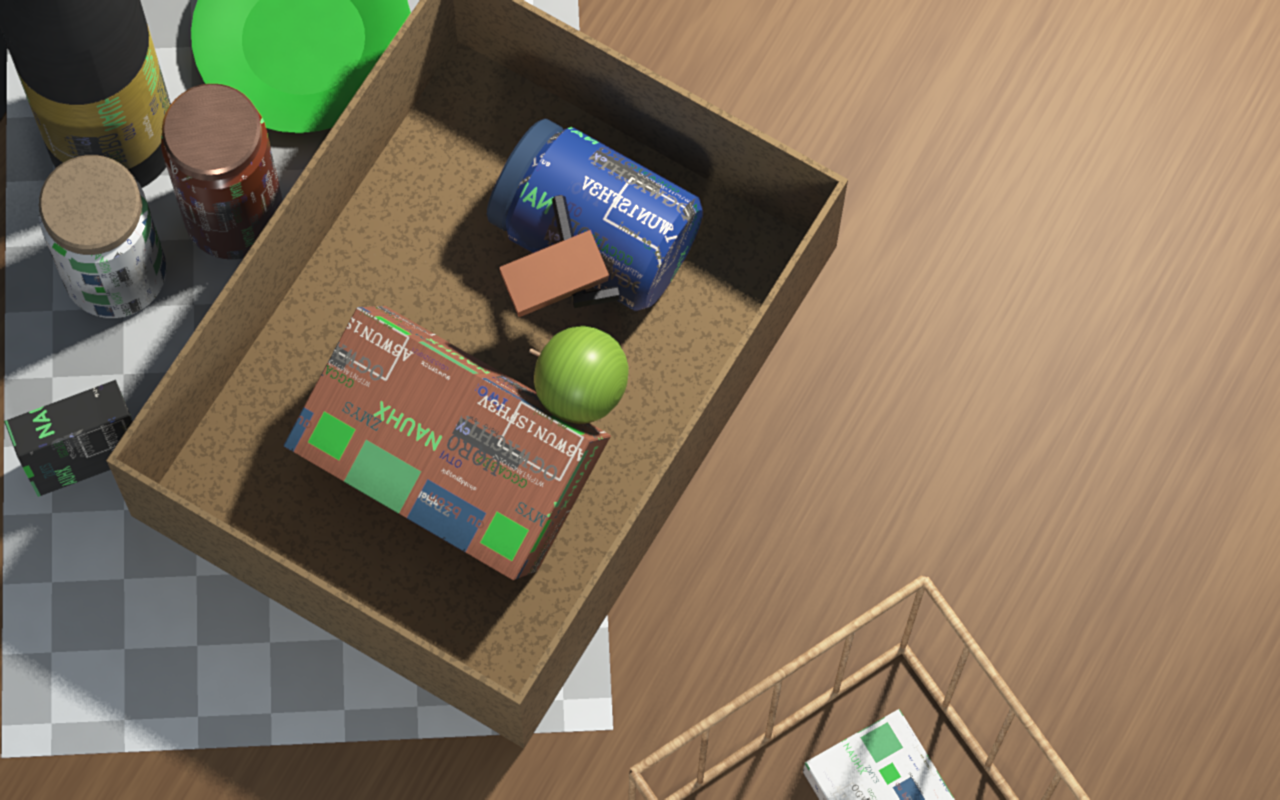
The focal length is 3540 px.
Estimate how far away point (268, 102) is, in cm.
238.5
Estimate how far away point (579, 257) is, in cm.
223.2
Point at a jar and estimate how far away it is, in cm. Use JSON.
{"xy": [601, 202], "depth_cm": 228.2}
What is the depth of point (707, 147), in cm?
232.8
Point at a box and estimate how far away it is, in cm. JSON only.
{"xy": [446, 441], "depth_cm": 223.2}
